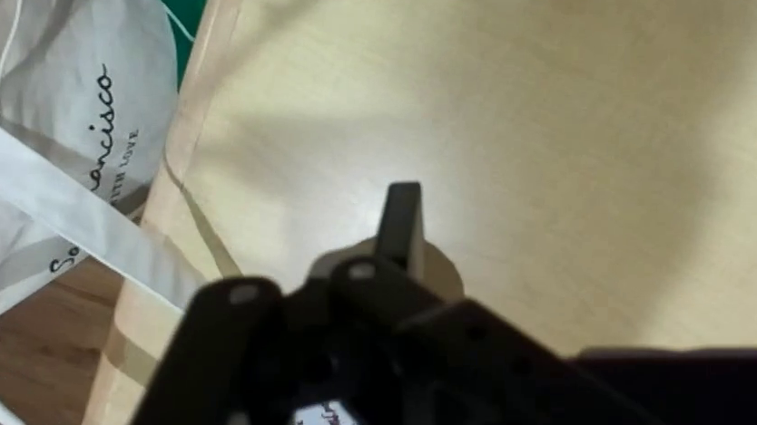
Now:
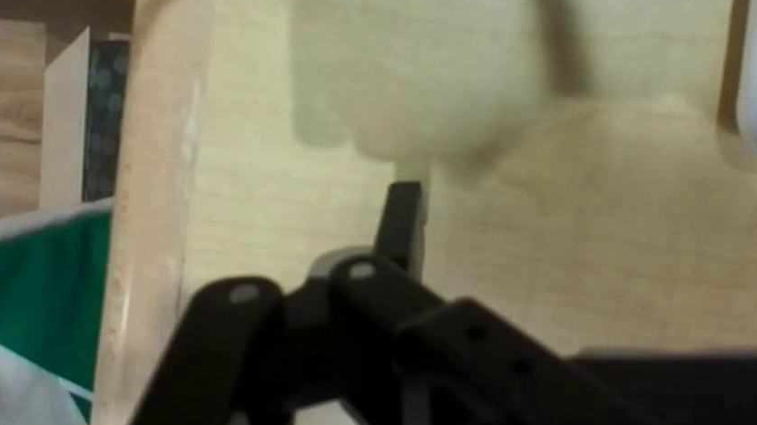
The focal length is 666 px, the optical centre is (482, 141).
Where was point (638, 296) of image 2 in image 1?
[439, 33]
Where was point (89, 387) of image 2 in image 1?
[180, 20]
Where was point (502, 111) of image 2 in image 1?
out of view
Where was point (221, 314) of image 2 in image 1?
on the gripper
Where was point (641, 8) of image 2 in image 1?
out of view
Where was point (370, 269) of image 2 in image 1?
on the gripper
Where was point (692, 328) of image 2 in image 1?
[458, 52]
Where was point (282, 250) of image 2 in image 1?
out of view
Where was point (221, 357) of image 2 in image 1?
on the gripper
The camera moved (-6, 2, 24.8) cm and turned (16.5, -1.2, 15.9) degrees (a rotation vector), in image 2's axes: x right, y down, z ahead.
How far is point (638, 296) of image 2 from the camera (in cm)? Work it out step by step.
In image 1: (439, 33)
Lens distortion: small
With the camera's turn undone = (439, 33) rotated by (-16.5, 1.2, -15.9) degrees = (452, 238)
Parallax in x = 452 - 638 = -186 px
Pixels from centre = 452 - 482 = -30 px
Depth = (focal length · move right - pixels from centre · move ahead) / parallax = (666 · (-6) - (-30) · 24.8) / (-186) = (-3996 - (-744)) / (-186) = -3252 / (-186) = 17.5 cm
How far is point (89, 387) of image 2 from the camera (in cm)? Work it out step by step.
In image 1: (180, 20)
Lens distortion: small
With the camera's turn undone = (180, 20) rotated by (-16.5, 1.2, -15.9) degrees = (200, 297)
Parallax in x = 200 - 89 = 111 px
Pixels from centre = 200 - 482 = -282 px
Depth = (focal length · move right - pixels from centre · move ahead) / parallax = (666 · (-6) - (-282) · 24.8) / 111 = (-3996 - (-6993.6)) / 111 = 2997.6 / 111 = 27.0 cm
